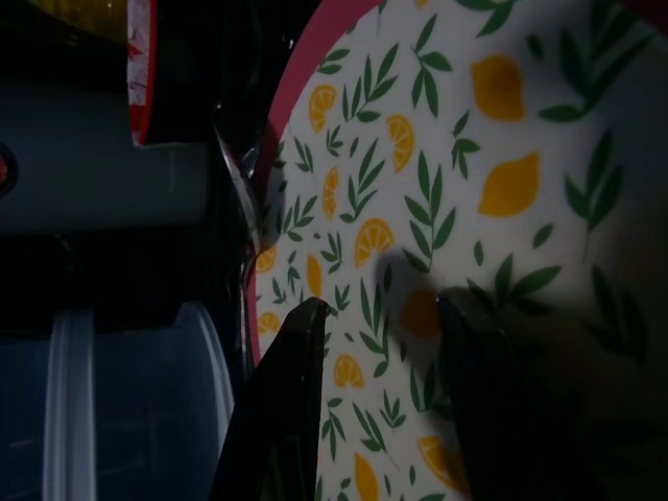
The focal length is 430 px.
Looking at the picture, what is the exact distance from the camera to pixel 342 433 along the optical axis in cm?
15.9

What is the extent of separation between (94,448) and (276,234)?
0.176 meters

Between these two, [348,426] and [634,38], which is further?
[348,426]

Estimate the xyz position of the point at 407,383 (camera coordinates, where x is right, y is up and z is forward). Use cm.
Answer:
(2.1, -4.1, 12.8)

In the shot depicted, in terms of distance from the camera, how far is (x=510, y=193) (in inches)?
3.64

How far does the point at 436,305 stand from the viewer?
0.349ft

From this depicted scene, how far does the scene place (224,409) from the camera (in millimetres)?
280

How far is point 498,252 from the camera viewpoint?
0.097 m

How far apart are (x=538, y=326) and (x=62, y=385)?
28.1cm

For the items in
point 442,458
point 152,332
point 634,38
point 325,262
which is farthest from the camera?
point 152,332

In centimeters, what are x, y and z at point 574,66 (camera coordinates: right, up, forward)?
(4.7, 3.7, 8.4)

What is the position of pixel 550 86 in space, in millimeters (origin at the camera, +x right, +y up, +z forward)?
(46, 36, 92)

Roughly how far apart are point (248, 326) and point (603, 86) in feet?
0.689

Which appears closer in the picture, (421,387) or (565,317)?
(565,317)

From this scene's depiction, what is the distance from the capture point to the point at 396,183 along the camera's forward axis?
5.12 inches

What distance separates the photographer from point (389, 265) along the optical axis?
134mm

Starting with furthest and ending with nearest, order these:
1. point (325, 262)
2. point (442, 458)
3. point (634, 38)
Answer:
point (325, 262), point (442, 458), point (634, 38)

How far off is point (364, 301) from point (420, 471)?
0.054 meters

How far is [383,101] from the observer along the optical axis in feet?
0.432

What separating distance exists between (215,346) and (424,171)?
233mm

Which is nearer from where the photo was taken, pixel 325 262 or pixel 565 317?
pixel 565 317

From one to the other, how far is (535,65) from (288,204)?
0.122m

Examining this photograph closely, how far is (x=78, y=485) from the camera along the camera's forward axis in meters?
0.235
